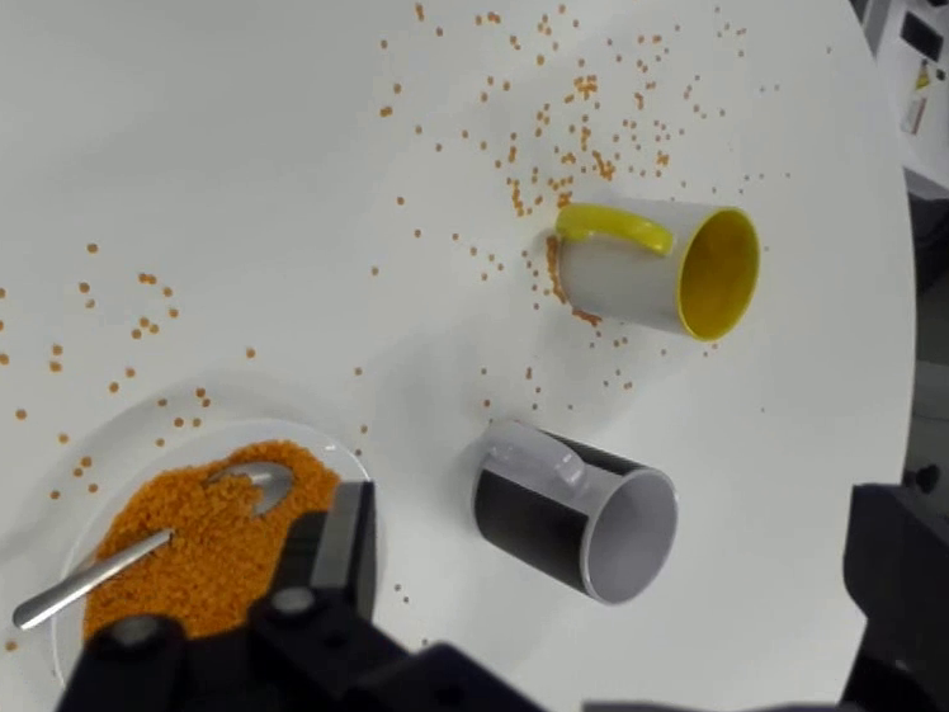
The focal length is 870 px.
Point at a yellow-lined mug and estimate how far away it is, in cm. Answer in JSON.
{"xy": [660, 258], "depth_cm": 50.2}
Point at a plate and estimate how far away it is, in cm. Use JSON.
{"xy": [215, 446], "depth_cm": 43.1}
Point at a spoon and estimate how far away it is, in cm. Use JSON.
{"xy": [272, 477], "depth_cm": 45.4}
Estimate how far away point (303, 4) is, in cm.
41.8
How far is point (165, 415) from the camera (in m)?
0.42
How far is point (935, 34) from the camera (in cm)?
174.1
